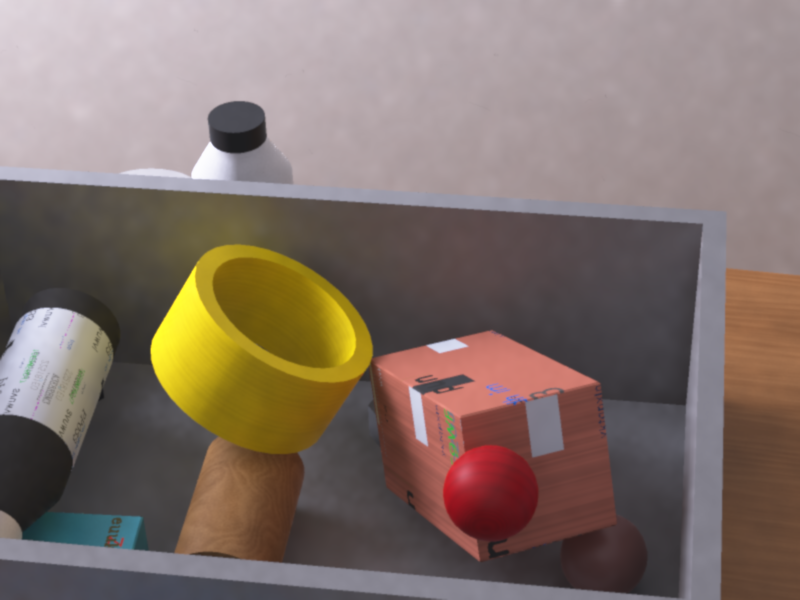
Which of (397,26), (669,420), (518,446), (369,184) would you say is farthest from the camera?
(369,184)

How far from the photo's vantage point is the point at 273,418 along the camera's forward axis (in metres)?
0.85

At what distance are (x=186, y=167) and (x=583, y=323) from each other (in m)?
0.58

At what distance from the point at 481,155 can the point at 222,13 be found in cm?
21.6

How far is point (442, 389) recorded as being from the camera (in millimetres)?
826

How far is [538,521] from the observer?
80.5 centimetres

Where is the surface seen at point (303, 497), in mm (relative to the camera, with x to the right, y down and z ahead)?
(-47, 97, 911)

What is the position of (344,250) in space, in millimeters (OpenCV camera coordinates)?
(-28, -25, 923)

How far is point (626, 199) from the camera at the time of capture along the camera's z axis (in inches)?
54.02

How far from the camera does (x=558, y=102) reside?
1331 mm

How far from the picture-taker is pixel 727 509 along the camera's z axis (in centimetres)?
90.1

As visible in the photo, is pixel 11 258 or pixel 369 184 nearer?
pixel 11 258

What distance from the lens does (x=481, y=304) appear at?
3.058ft

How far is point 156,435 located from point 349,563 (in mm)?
136

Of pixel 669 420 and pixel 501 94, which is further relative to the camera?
pixel 501 94

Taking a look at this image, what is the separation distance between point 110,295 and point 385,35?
42.9 cm

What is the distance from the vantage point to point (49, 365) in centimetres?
87.1
